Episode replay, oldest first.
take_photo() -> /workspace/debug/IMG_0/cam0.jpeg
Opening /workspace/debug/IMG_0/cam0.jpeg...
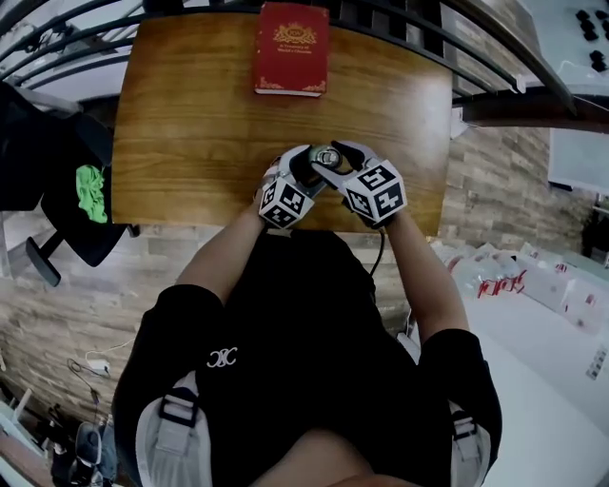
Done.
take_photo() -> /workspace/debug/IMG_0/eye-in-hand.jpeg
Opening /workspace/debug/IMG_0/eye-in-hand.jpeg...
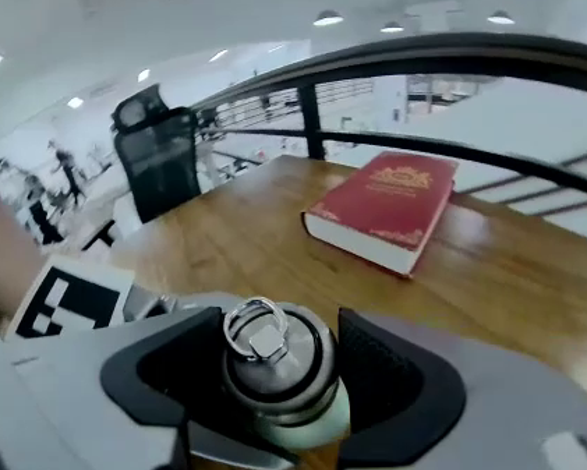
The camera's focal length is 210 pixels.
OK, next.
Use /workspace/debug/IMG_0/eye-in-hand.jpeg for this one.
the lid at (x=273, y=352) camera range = 7.7 centimeters
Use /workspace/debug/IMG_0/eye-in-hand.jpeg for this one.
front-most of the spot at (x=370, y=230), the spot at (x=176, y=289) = the spot at (x=370, y=230)
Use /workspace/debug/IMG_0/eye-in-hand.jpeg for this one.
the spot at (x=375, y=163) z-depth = 39.2 centimeters
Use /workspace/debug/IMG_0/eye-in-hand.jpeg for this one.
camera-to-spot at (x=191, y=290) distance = 29.7 centimeters
